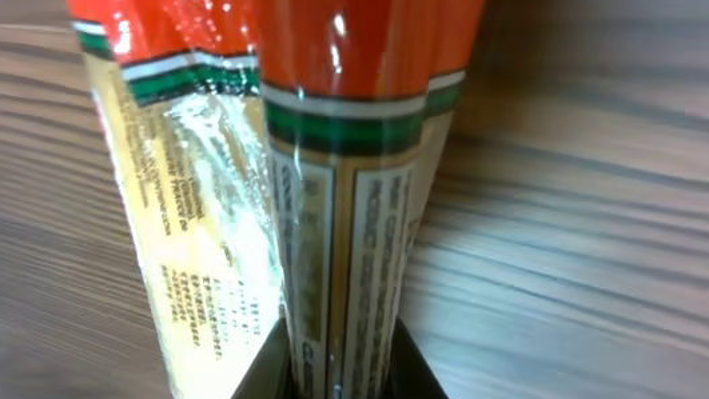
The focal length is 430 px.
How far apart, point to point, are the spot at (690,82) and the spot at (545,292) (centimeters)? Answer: Approx. 5.2 cm
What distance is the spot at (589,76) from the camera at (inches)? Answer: Approx. 3.0 in
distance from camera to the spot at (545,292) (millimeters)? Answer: Approx. 102 mm
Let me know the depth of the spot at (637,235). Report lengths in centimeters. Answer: Approx. 8.9 cm
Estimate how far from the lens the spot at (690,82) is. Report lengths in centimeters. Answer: Approx. 7.3 cm
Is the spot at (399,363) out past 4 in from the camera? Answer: No
